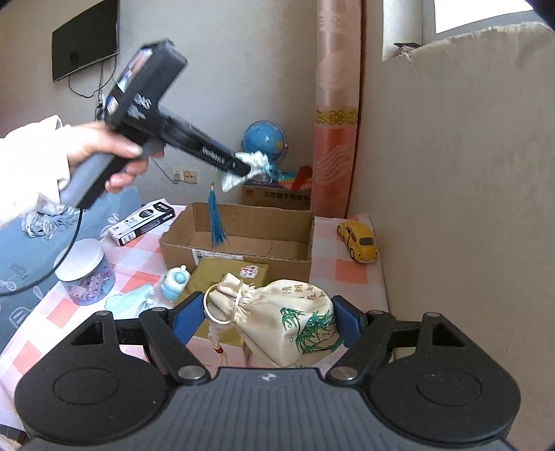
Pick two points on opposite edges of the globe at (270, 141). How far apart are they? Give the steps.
True size ~ 20.5 cm
Endpoints: (245, 131), (287, 149)
Size in pixels = sqrt((287 - 245)**2 + (149 - 131)**2) = 46 px
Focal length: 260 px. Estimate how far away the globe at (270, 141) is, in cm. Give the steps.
Depth = focal length * true size / size in pixels = 260 * 20.5 / 46 = 115.9 cm
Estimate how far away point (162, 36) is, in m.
0.994
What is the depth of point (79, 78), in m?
1.144
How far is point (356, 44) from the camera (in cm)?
62.7
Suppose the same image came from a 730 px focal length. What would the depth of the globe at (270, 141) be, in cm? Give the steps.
Depth = focal length * true size / size in pixels = 730 * 20.5 / 46 = 325.3 cm
